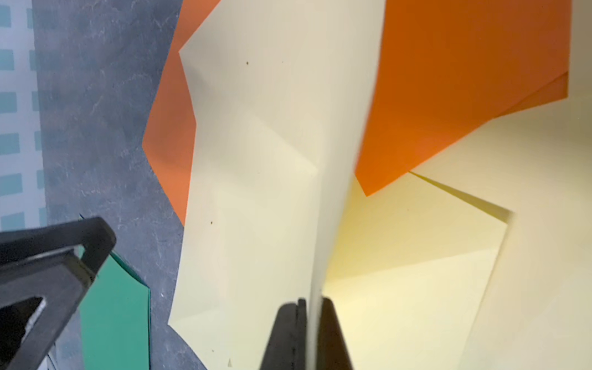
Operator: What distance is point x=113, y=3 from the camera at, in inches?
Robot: Roughly 12.5 in.
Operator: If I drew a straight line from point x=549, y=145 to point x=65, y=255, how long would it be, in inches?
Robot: I get 7.1 in.
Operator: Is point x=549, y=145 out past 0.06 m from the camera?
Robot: yes
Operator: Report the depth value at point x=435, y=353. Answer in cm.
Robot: 16.0 cm from the camera.
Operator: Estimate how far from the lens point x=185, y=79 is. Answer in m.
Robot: I'd estimate 0.255 m.
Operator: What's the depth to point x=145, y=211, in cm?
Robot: About 33.3 cm.
